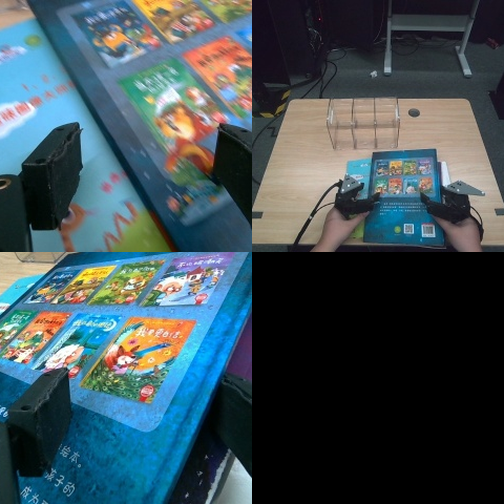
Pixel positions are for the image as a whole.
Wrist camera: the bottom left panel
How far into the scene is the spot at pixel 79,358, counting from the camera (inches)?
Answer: Its depth is about 4.9 inches.
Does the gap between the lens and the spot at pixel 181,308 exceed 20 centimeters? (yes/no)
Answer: No.
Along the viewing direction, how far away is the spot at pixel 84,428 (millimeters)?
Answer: 89 millimeters or so.
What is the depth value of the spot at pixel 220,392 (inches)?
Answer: Roughly 3.3 inches.
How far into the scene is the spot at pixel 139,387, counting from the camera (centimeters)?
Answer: I'd say 9.1 centimeters.
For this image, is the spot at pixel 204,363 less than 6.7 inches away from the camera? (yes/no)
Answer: Yes.
